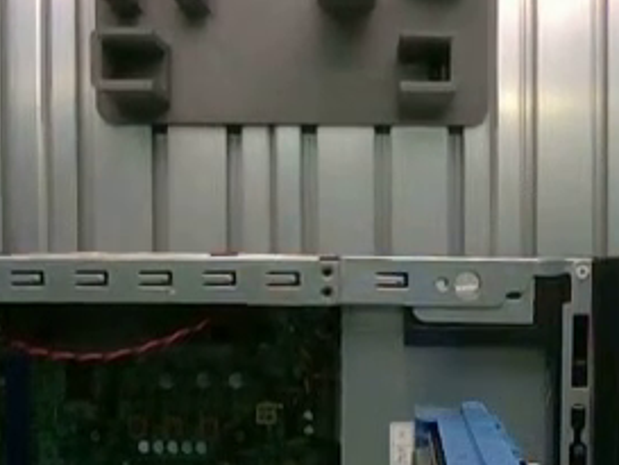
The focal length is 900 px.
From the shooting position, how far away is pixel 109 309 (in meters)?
0.331

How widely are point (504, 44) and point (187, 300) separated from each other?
0.259 m

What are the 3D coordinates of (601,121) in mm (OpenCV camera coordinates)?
(161, -61, 483)

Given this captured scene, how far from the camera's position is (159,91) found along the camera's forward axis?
18.61 inches

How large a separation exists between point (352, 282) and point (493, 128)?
0.208 meters

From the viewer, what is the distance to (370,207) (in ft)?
1.601

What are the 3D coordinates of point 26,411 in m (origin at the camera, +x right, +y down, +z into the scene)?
(-0.145, 0.093, 0.479)

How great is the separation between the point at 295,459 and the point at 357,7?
0.789ft

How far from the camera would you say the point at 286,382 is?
0.469m

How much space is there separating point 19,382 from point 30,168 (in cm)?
11.3

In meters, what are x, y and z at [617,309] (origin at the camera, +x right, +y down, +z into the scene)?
(0.110, 0.027, 0.309)

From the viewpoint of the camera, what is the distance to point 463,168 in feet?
1.597

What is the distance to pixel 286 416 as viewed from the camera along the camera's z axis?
0.468 meters

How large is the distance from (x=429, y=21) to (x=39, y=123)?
0.215 m

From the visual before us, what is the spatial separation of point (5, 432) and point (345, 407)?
230mm

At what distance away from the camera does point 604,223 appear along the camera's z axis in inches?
18.87

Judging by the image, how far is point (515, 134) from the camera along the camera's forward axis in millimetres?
484

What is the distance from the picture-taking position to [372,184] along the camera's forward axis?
488 millimetres
